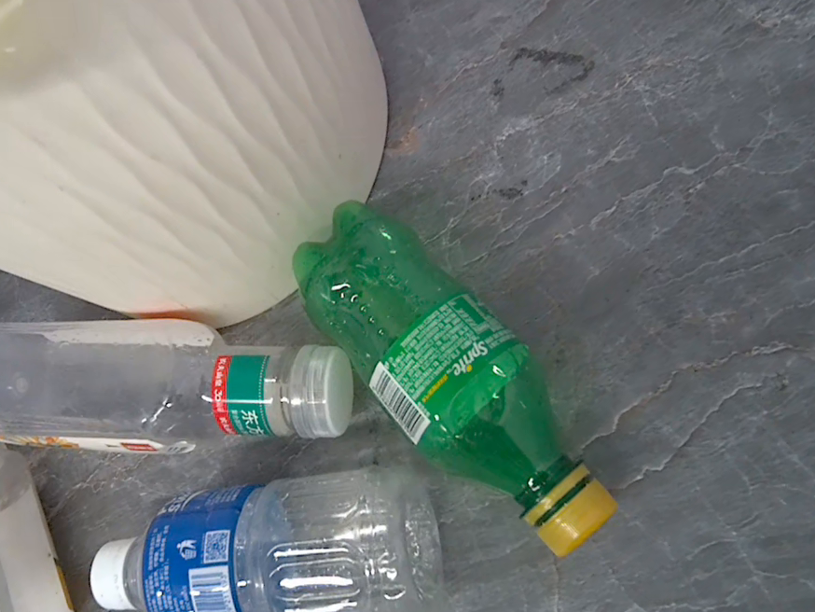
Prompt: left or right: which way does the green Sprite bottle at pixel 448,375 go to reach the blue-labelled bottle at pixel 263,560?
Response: left

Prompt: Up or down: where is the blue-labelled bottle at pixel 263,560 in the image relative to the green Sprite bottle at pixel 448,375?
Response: down

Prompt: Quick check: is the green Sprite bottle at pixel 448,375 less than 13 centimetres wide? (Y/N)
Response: Y

